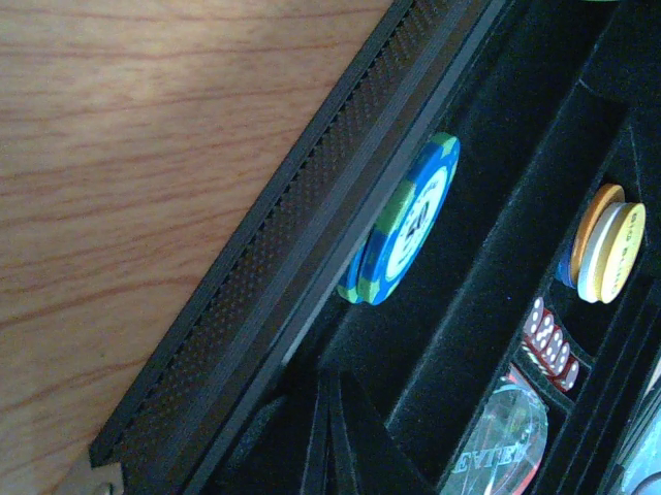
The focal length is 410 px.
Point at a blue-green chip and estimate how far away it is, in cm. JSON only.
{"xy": [406, 222], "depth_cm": 7.9}
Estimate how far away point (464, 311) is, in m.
0.13
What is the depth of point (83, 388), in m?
0.07
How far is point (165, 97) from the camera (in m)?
0.07
